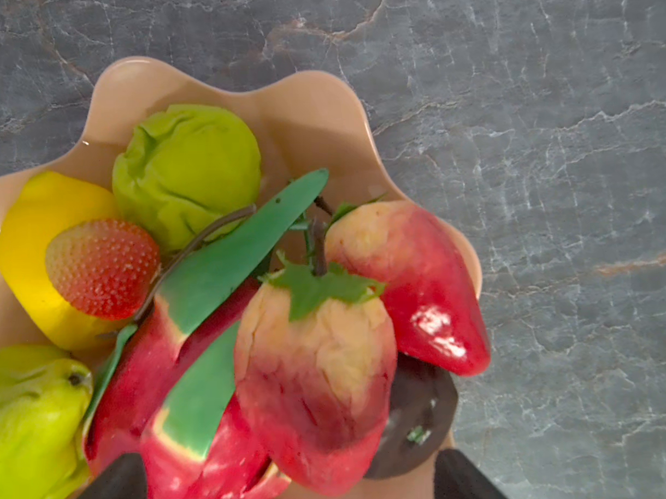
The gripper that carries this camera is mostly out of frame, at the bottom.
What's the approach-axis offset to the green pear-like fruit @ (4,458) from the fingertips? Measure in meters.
About 0.035 meters.

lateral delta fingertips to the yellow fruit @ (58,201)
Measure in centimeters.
9.5 centimeters left or so.

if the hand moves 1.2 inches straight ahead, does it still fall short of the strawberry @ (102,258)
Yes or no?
Yes

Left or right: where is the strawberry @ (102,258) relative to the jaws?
Going by the photo, left.

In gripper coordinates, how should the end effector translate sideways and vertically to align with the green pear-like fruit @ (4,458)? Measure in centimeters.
Aligning the claw with the green pear-like fruit @ (4,458) in the gripper's frame takes 10.4 centimeters left and 3.7 centimeters down.

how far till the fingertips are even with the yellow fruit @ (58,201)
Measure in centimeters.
About 9.5 centimeters along the axis.

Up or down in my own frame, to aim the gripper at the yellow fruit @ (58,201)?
For pointing at the yellow fruit @ (58,201), the required vertical shift in the tool frame is up.

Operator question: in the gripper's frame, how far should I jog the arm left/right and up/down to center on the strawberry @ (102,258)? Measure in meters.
To center the strawberry @ (102,258) on the tool axis, the gripper moves 0.063 meters left and 0.030 meters up.

